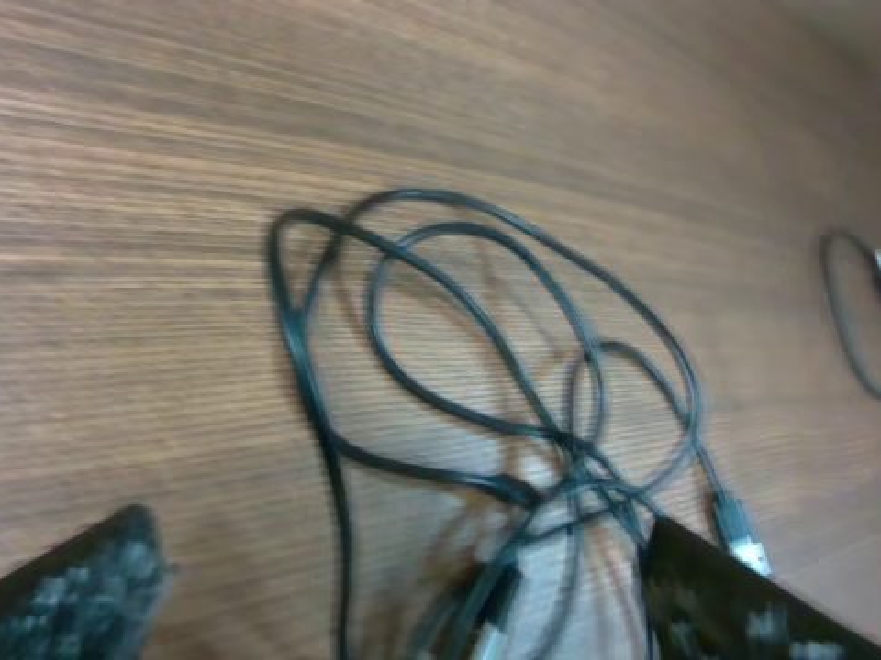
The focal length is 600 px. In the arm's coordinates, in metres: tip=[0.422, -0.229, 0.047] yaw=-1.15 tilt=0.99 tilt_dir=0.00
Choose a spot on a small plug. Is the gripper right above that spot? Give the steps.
Small plug: at (731, 516)
Spot straight below the gripper: (269, 555)
Offset right in the picture ≈ 0.190 m
Offset up in the picture ≈ 0.021 m
Picture right, in the arm's axes = (cos(yaw), sin(yaw)) = (cos(-1.15), sin(-1.15)) = (0.408, -0.913)
Picture up, in the arm's axes = (-sin(yaw), cos(yaw)) = (0.913, 0.408)
Move = offset right × picture right + offset up × picture up = 0.190 × (0.408, -0.913) + 0.021 × (0.913, 0.408) = (0.097, -0.165) m
Target = tip + move = (0.422, -0.229) + (0.097, -0.165) = (0.519, -0.394) m
Distance to move = √(0.097² + (-0.165)²) = 0.191 m
Lined up (within 0.02 m)? 0.191 ≥ 0.02, so no
